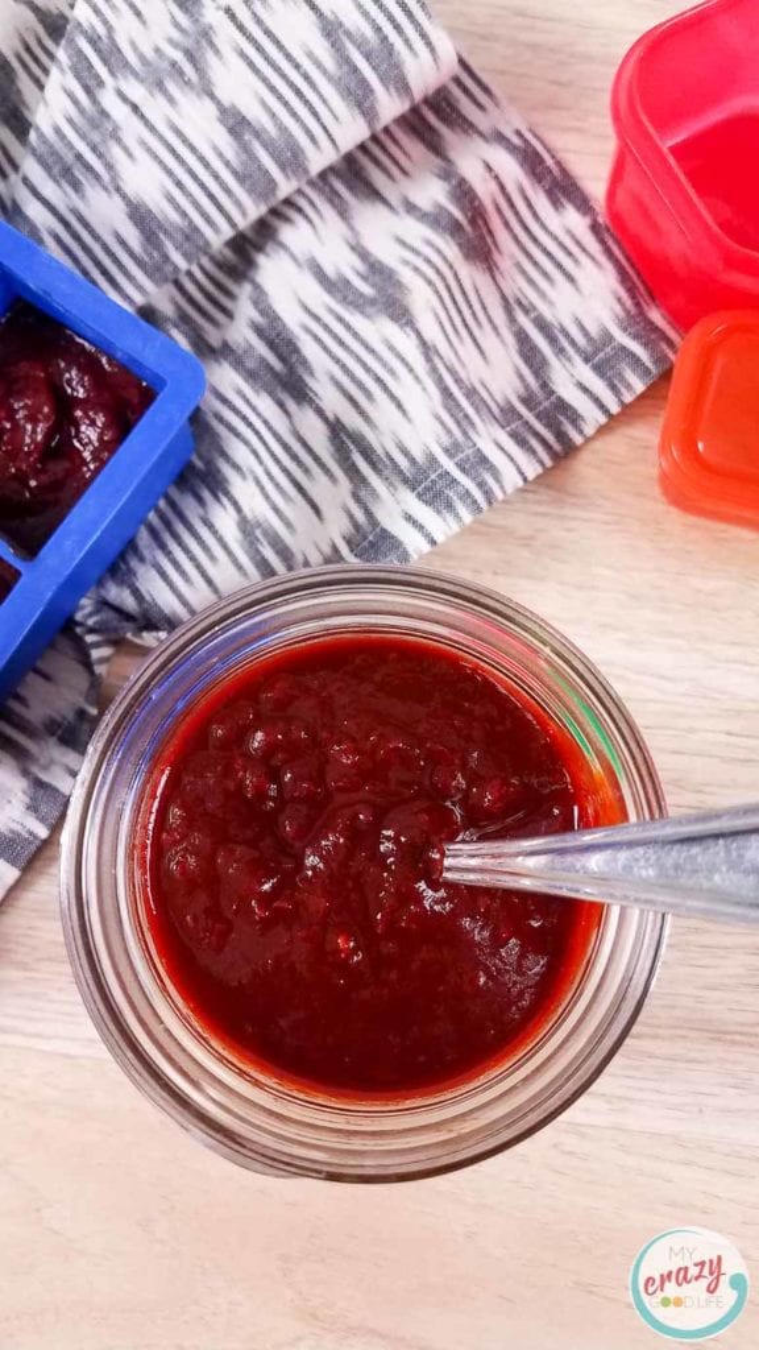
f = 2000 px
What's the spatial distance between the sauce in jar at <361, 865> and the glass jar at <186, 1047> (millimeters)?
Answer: around 38 mm
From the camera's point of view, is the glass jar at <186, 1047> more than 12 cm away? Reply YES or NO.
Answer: YES
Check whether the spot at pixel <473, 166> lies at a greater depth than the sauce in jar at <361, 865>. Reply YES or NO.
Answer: YES
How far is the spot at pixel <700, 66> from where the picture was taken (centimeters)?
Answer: around 31.7 cm
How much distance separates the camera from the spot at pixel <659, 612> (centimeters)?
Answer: around 31.6 cm
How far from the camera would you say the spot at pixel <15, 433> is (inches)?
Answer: around 12.0 in
